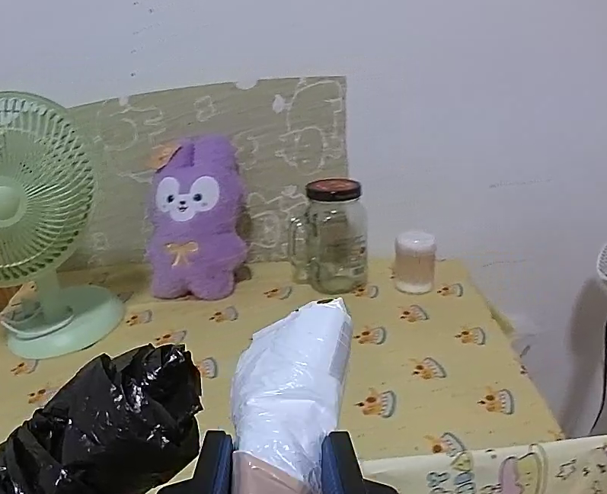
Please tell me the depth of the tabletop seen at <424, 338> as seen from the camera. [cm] 51.7 centimeters
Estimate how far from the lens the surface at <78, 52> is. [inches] 24.1 inches
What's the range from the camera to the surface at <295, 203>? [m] 0.712 meters
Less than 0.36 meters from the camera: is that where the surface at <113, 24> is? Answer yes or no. No
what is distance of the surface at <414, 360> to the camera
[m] 0.476 meters
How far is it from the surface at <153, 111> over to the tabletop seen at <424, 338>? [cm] 49.0 centimeters
